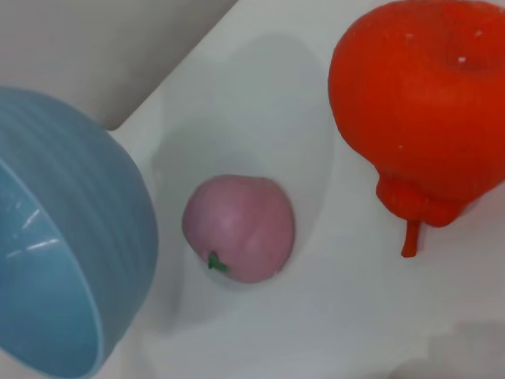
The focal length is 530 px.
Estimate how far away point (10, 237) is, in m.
0.333
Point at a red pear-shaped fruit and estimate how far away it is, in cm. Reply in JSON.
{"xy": [437, 110], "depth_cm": 16.9}
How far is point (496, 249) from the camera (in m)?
0.205
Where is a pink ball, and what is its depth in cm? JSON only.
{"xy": [240, 227], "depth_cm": 27.1}
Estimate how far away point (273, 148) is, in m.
0.316
